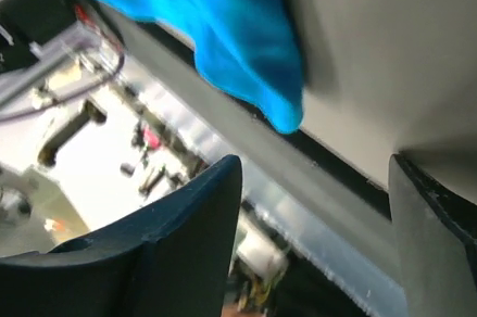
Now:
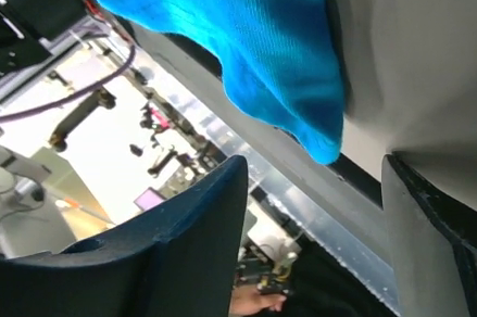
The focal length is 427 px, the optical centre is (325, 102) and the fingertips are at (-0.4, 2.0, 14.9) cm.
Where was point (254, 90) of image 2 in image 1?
[223, 63]
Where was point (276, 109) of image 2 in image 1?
[243, 79]
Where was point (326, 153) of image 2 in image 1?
[286, 120]
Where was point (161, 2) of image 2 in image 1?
out of view
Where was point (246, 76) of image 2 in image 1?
[215, 50]
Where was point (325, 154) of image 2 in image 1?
[285, 121]
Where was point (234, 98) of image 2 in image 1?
[205, 73]
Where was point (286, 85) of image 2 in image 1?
[242, 42]
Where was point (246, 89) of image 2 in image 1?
[215, 63]
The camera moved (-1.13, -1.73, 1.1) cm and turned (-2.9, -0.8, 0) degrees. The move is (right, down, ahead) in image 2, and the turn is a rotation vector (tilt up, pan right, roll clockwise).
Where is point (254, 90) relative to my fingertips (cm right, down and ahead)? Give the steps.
Match in image 1: (223, 63)
Lens distortion: small
Corrected for the turn = (223, 63) rotated by (2.9, 0.8, 0) degrees = (229, 41)
Shift in y = 41 − 90 = -49 px
Pixels from centre = 41 − 102 = -61 px
Depth = (focal length × move down − pixels from centre × move ahead) ÷ shift = (427 × (-1.73) − (-61) × 1.1) ÷ (-49) = (-738.71 − (-67.1)) ÷ (-49) = -671.61 ÷ (-49) = 13.7 cm
Right of the camera = (x − centre x) × depth ÷ focal length = (254 − 325) × 13.7 ÷ 427 = -2.3 cm
Down from the camera = (y − centre y) × depth ÷ focal length = (90 − 102) × 13.7 ÷ 427 = -0.4 cm
Offset = (right, down, depth) − fingertips = (-2.3, -0.4, 13.7) − (-0.4, 2.0, 14.9) = (-1.9, -2.4, -1.2) cm
Would the fingertips close on that exact spot? no
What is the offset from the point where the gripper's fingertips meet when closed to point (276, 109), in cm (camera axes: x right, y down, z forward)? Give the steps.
Match in image 1: (243, 79)
Lens distortion: small
Corrected for the turn = (243, 79) rotated by (2.9, 0.8, 0) degrees = (249, 57)
Shift in y = 57 − 109 = -52 px
Pixels from centre = 57 − 102 = -45 px
Depth = (focal length × move down − pixels from centre × move ahead) ÷ shift = (427 × (-1.73) − (-45) × 1.1) ÷ (-52) = (-738.71 − (-49.5)) ÷ (-52) = -689.21 ÷ (-52) = 13.3 cm
Right of the camera = (x − centre x) × depth ÷ focal length = (276 − 325) × 13.3 ÷ 427 = -1.5 cm
Down from the camera = (y − centre y) × depth ÷ focal length = (109 − 102) × 13.3 ÷ 427 = 0.2 cm
Offset = (right, down, depth) − fingertips = (-1.5, 0.2, 13.3) − (-0.4, 2.0, 14.9) = (-1.1, -1.8, -1.6) cm
Would the fingertips close on that exact spot? no
